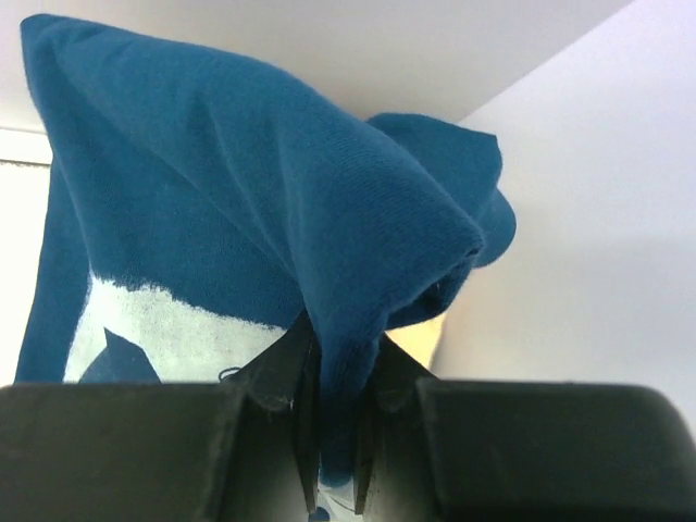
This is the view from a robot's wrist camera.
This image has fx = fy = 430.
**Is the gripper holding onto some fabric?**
Yes, it is.

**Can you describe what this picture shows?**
A dark gripper pinches a piece of blue fabric with a white patch, against pale surfaces in the background.

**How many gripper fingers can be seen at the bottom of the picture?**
Two

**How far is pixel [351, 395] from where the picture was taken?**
0.090 m

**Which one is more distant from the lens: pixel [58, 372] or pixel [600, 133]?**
pixel [600, 133]

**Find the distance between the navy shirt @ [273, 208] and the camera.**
0.119 m

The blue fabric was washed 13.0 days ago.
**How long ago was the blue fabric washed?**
13.0 days ago

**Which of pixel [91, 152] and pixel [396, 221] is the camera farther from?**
pixel [91, 152]

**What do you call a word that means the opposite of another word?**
An antonym

